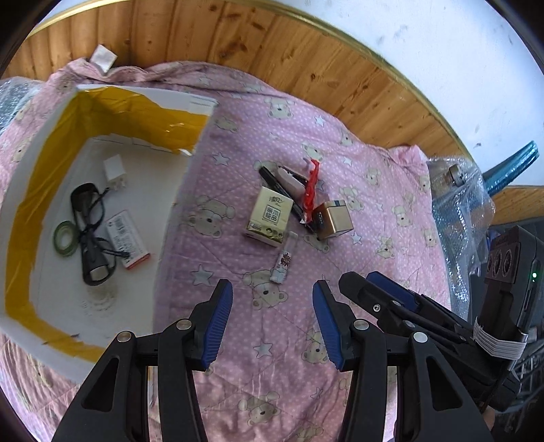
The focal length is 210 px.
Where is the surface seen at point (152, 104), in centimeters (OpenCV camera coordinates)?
(-15.0, -15.7, 19.6)

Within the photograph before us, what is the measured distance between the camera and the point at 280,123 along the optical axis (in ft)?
1.220

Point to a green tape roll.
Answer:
[63,238]

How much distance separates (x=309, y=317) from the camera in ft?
0.929

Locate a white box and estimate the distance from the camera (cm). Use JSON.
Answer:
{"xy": [201, 104], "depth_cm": 20.3}

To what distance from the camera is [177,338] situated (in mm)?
67

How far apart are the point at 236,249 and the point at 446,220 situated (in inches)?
27.47

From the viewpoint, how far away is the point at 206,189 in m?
0.291

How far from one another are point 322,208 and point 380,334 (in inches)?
10.41

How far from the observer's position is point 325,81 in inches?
13.48

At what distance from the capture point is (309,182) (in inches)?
13.12

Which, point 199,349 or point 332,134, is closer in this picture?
point 199,349

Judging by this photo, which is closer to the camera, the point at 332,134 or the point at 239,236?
the point at 239,236

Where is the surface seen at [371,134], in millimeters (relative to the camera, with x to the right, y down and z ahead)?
(266, -256, 469)

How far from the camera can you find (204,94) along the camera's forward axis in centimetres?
31.8

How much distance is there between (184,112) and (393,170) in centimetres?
53.4

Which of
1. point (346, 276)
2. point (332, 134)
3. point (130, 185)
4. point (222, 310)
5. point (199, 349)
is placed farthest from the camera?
point (332, 134)

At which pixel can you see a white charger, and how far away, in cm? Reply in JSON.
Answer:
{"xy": [115, 172], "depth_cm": 22.1}

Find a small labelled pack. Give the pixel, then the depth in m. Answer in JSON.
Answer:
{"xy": [128, 240], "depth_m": 0.211}

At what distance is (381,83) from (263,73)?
0.830 ft

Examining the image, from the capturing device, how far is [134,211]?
0.775ft
